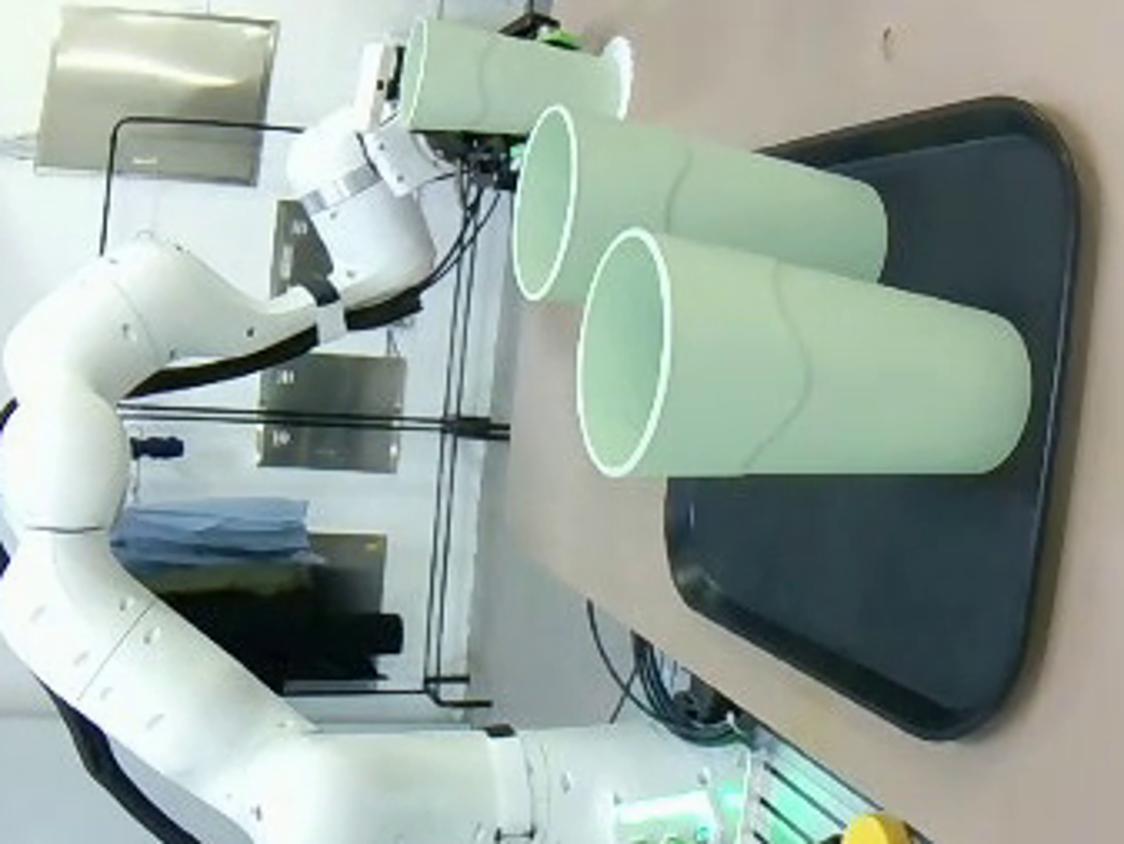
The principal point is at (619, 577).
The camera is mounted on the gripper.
Give the position of the cup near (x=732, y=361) in the camera frame (x right, y down, z forward), in cm. Answer: (3.4, -7.5, 38.6)
